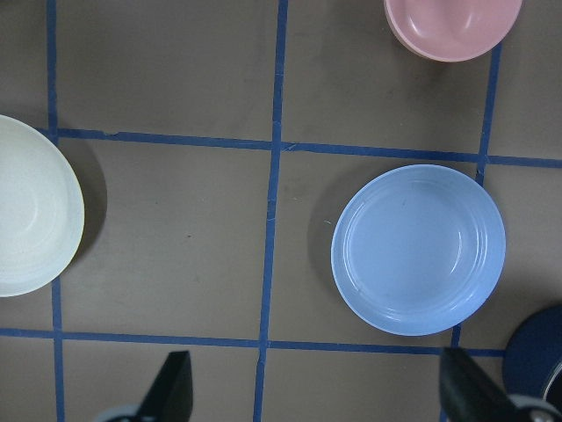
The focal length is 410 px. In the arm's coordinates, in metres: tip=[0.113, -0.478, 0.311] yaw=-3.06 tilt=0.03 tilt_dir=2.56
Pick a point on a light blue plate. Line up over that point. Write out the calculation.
Light blue plate: at (419, 250)
Where the gripper would land: (287, 230)
Gap right in the picture: about 0.156 m
Gap up in the picture: about -0.028 m
Picture right, in the arm's axes = (cos(yaw), sin(yaw)) = (cos(-3.06), sin(-3.06)) = (-0.997, -0.082)
Picture up, in the arm's axes = (-sin(yaw), cos(yaw)) = (0.082, -0.997)
Move = gap right * picture right + gap up * picture up = 0.156 * (-0.997, -0.082) + (-0.028) * (0.082, -0.997) = (-0.158, 0.015) m
Goal = tip + move = (0.113, -0.478) + (-0.158, 0.015) = (-0.045, -0.463) m
Length of the move = sqrt((-0.158)^2 + 0.015^2) = 0.159 m
Lined up to begin with (within 0.02 m)? 0.159 >= 0.02, so no
